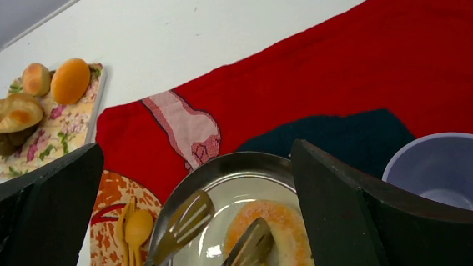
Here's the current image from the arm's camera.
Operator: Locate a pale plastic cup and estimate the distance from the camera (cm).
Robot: (440, 164), 23.2 cm
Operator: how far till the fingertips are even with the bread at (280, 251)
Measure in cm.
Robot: 0.7
